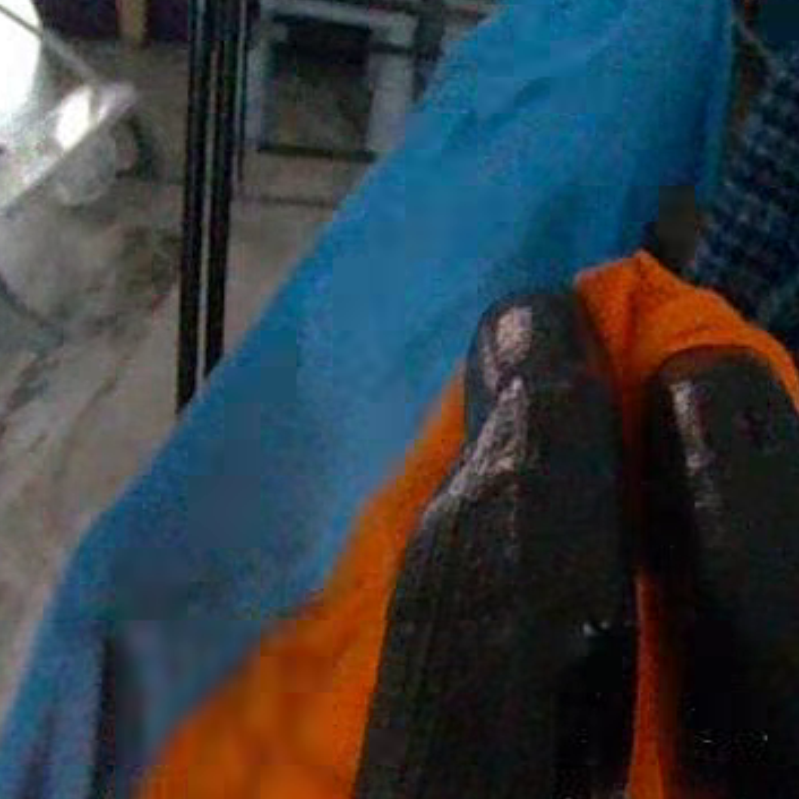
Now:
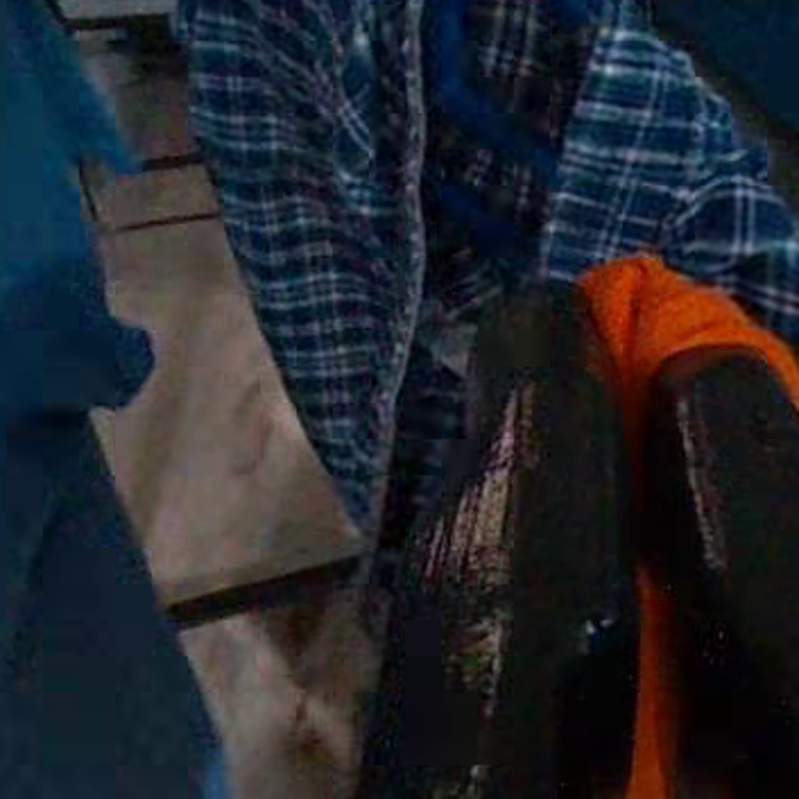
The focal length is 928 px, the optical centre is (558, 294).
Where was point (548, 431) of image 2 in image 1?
on the gripper
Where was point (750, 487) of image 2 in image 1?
on the gripper
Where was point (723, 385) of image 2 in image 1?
on the gripper
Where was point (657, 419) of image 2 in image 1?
on the gripper
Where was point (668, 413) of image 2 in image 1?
on the gripper
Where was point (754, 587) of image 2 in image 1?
on the gripper
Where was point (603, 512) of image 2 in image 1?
on the gripper
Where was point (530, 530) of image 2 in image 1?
on the gripper
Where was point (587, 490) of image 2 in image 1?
on the gripper
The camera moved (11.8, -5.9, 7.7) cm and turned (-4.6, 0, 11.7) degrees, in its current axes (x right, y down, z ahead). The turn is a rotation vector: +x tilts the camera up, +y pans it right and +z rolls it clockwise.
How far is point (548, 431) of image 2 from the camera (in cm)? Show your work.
In image 1: it moves with the camera, so can't triangulate
Estimated depth ≈ 6.9 cm
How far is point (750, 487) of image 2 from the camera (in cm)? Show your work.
In image 1: it moves with the camera, so can't triangulate
Estimated depth ≈ 6.5 cm
